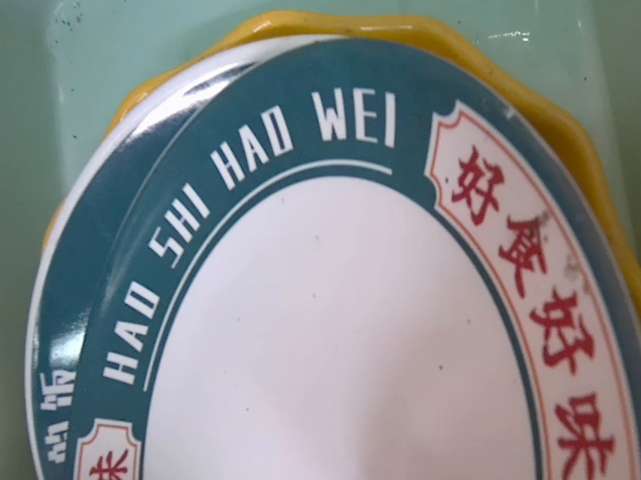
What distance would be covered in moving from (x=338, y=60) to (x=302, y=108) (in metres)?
0.014

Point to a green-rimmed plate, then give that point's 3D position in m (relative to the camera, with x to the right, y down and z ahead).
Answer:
[345, 404], at (0.006, 0.035, 0.122)

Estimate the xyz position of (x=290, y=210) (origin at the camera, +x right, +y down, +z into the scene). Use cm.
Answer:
(-0.6, -0.6, 13.3)

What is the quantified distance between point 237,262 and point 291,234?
0.068 ft

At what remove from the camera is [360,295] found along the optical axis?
11.9cm

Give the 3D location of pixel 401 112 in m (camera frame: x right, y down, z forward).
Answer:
(0.016, -0.023, 0.103)

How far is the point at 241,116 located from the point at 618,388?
10.9 centimetres

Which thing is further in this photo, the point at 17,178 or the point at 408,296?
the point at 17,178

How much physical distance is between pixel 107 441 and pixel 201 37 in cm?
13.4

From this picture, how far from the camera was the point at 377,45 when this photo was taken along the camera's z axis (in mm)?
108

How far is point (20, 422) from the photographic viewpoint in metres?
0.201

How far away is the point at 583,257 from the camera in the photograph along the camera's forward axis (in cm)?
6.1

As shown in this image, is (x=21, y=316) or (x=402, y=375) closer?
(x=402, y=375)

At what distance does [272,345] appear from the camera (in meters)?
0.139

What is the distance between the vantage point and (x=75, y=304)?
0.590 ft

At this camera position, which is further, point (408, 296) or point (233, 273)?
point (233, 273)

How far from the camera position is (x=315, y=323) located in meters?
0.130

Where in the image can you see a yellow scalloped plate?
(592, 175)

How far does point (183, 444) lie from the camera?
0.153m
